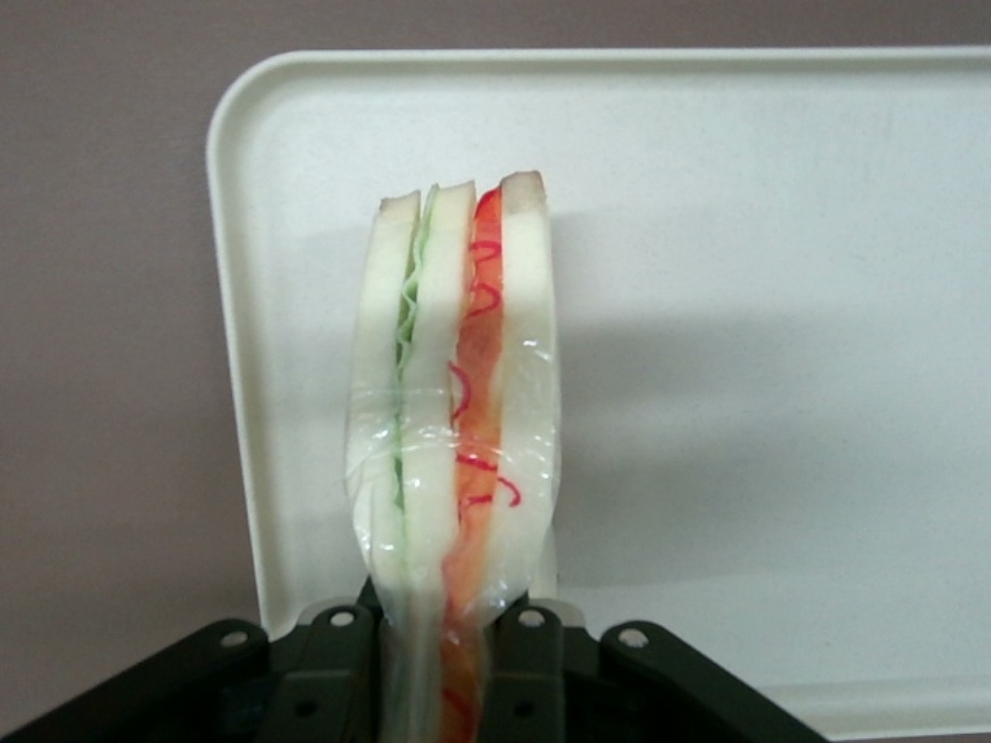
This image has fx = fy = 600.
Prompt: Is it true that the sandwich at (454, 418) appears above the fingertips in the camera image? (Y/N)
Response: Y.

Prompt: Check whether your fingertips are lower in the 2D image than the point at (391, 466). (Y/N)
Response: Y.

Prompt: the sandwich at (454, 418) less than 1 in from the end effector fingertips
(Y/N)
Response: N.

